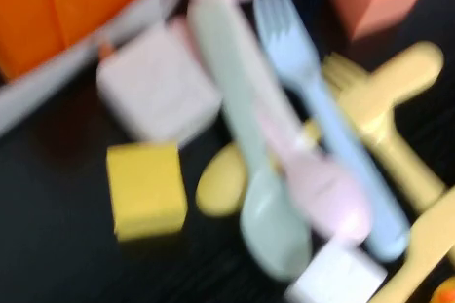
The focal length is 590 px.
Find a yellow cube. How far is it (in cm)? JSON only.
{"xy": [148, 196], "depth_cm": 31.1}
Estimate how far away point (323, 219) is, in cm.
31.5
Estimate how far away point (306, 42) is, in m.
0.372
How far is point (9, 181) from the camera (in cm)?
33.5
